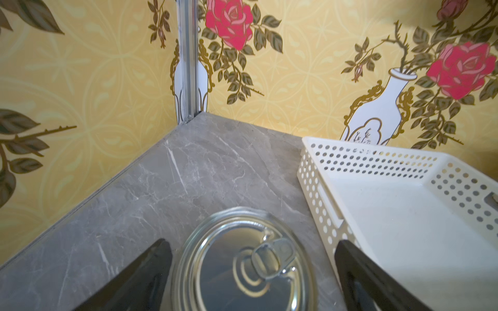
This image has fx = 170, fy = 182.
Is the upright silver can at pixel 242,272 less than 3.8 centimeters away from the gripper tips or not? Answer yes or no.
yes
